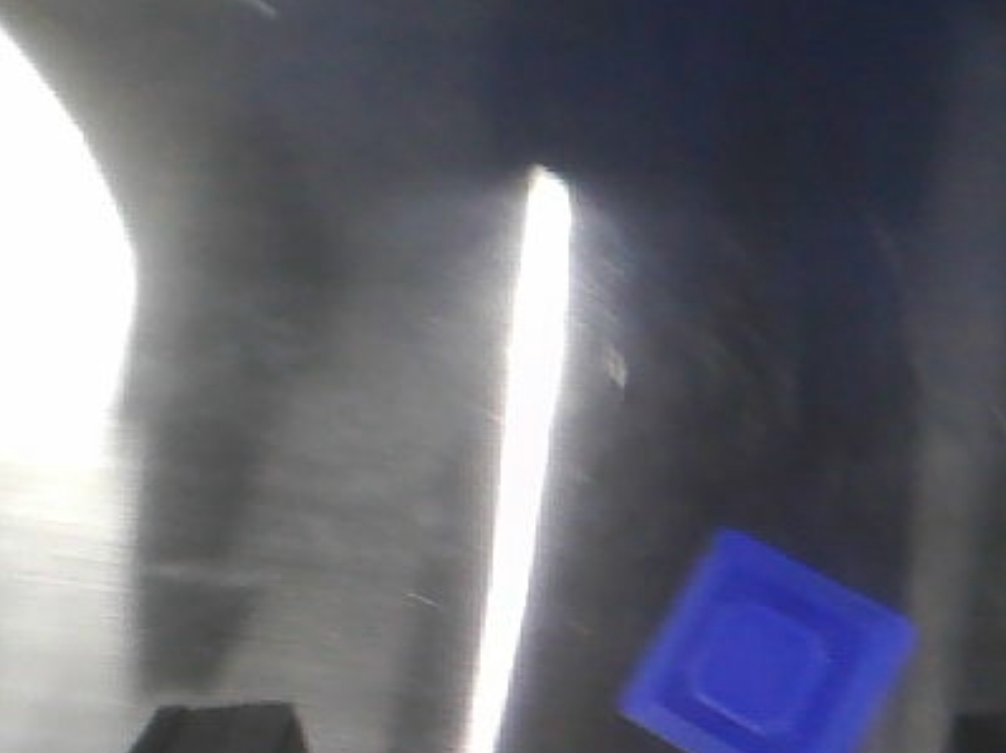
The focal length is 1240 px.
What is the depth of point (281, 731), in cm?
10.5
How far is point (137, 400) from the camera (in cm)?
37.1
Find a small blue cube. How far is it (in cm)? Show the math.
Location: (769, 670)
Edge pixels: (668, 618), (865, 727)
Size in pixels = √((865 - 668)² + (727 - 618)²) = 225 px
Actual size ≈ 4.5 cm
Distance = focal length · actual size / size in pixels = 1240 · 4.5 / 225 = 24.8 cm
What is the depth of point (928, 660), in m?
0.305
